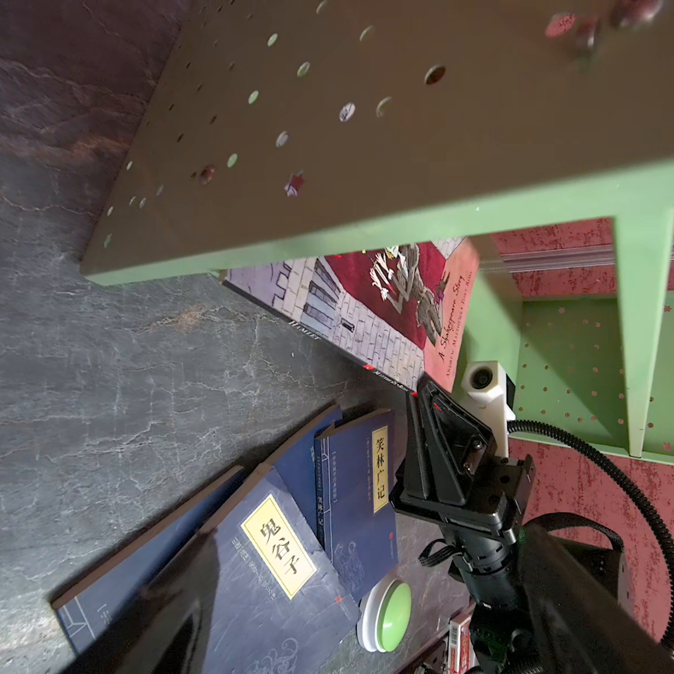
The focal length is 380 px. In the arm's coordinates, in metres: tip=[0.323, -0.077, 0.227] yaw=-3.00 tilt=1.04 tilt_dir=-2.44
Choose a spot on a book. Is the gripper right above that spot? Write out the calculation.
Book: at (383, 300)
Spot straight below the gripper: (62, 432)
Gap right in the image ≈ 0.122 m
Gap up in the image ≈ 0.072 m
Image right, in the arm's axes = (cos(yaw), sin(yaw)) = (cos(-3.00), sin(-3.00)) = (-0.990, -0.141)
Image up, in the arm's axes = (-sin(yaw), cos(yaw)) = (0.141, -0.990)
Move = gap right × image right + gap up × image up = 0.122 × (-0.990, -0.141) + 0.072 × (0.141, -0.990) = (-0.111, -0.088) m
Goal = tip + move = (0.323, -0.077) + (-0.111, -0.088) = (0.212, -0.165) m
Length of the move = √((-0.111)² + (-0.088)²) = 0.142 m
Lined up (within 0.02 m)? 0.142 ≥ 0.02, so no
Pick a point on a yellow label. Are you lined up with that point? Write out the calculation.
Yellow label: at (268, 529)
Spot straight below the gripper: (62, 432)
Gap right in the image ≈ 0.126 m
Gap up in the image ≈ -0.094 m
Image right, in the arm's axes = (cos(yaw), sin(yaw)) = (cos(-3.00), sin(-3.00)) = (-0.990, -0.141)
Image up, in the arm's axes = (-sin(yaw), cos(yaw)) = (0.141, -0.990)
Move = gap right × image right + gap up × image up = 0.126 × (-0.990, -0.141) + (-0.094) × (0.141, -0.990) = (-0.138, 0.075) m
Goal = tip + move = (0.323, -0.077) + (-0.138, 0.075) = (0.185, -0.002) m
Length of the move = √((-0.138)² + 0.075²) = 0.157 m
Lined up (within 0.02 m)? 0.157 ≥ 0.02, so no
